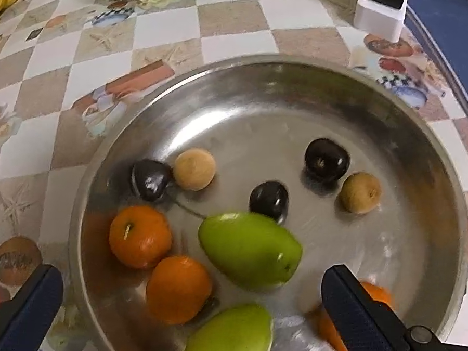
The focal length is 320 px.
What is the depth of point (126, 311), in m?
0.169
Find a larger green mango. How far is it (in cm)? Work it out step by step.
Position in the image: (253, 250)
Edges: (226, 274), (271, 219)
Span in pixels = sqrt((271 - 226)^2 + (274 - 219)^2) = 71 px
Real span: about 3.7 cm
Distance = focal length * real span / span in pixels = 320 * 3.7 / 71 = 16.7 cm
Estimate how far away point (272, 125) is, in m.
0.218
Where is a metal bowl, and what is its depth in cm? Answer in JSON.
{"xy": [256, 112], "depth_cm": 22.3}
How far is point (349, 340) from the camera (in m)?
0.080
